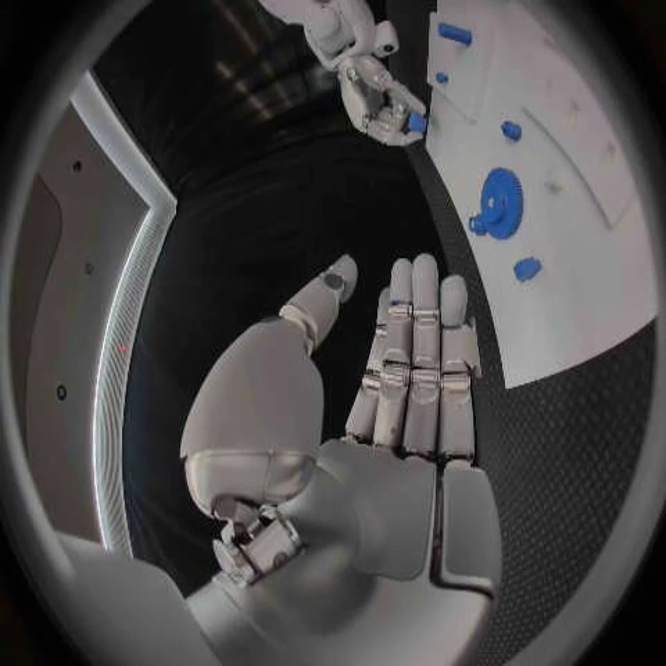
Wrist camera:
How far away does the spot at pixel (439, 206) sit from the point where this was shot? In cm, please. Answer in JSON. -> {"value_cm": 31.9}
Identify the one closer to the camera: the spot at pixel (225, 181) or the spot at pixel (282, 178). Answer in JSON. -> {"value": "spot at pixel (282, 178)"}
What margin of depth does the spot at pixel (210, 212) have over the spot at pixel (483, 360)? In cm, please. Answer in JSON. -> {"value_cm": 84.1}
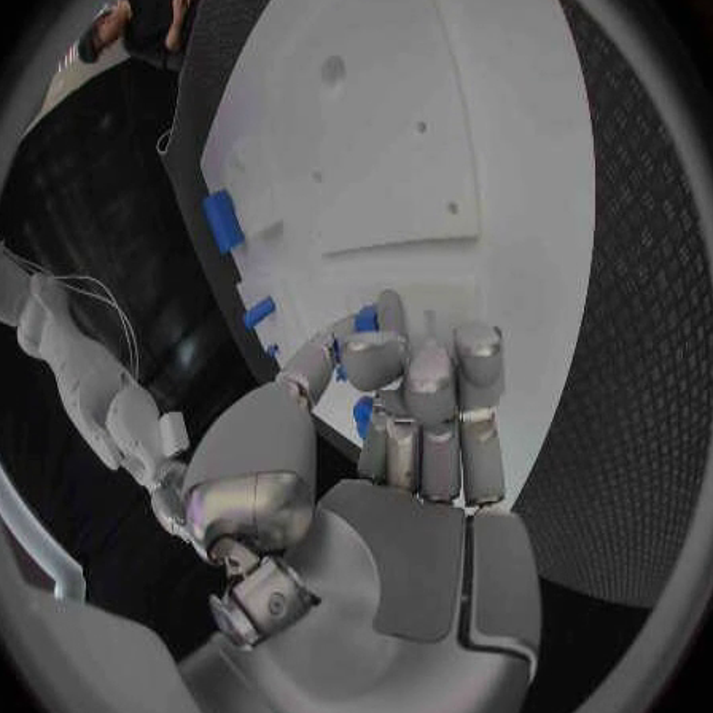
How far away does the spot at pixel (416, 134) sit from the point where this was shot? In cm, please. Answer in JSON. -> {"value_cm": 7.3}
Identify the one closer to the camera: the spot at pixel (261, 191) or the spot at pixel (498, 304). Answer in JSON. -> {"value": "spot at pixel (498, 304)"}
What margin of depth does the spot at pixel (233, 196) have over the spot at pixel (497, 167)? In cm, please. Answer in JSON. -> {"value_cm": 13.7}
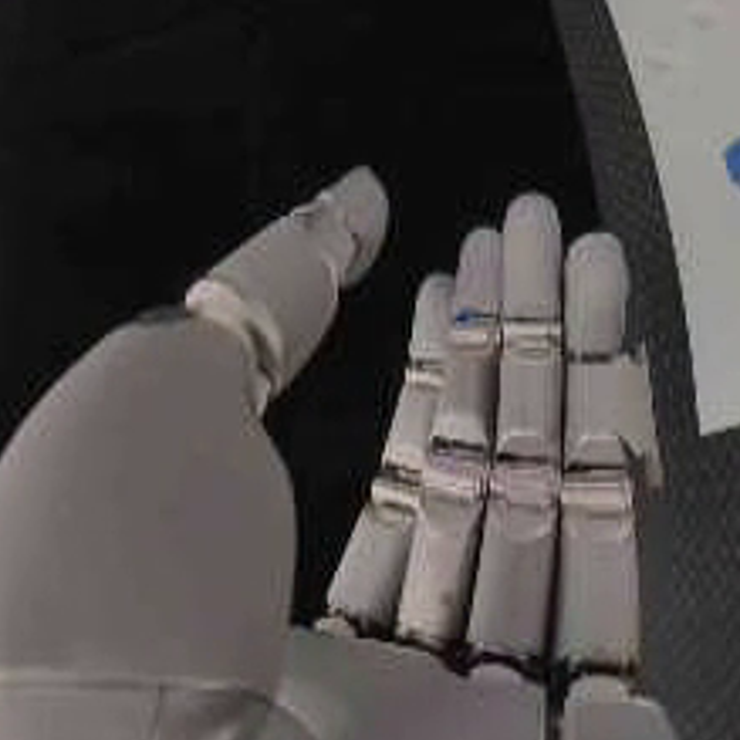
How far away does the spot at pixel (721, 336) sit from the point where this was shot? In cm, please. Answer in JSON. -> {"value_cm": 19.1}
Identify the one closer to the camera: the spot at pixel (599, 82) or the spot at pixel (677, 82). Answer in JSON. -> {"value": "spot at pixel (677, 82)"}
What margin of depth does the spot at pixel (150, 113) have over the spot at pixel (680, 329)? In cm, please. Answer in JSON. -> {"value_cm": 51.5}
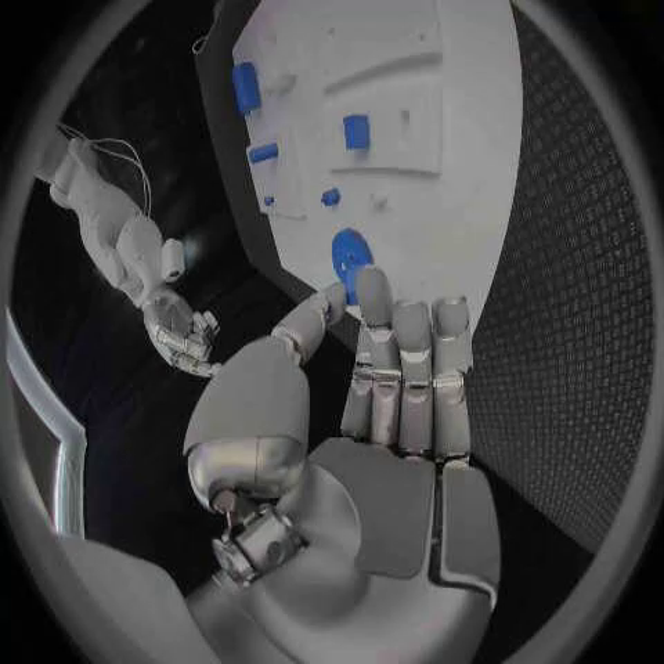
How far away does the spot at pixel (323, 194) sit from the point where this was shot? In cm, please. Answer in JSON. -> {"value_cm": 18.5}
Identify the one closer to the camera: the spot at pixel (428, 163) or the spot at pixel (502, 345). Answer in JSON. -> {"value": "spot at pixel (428, 163)"}
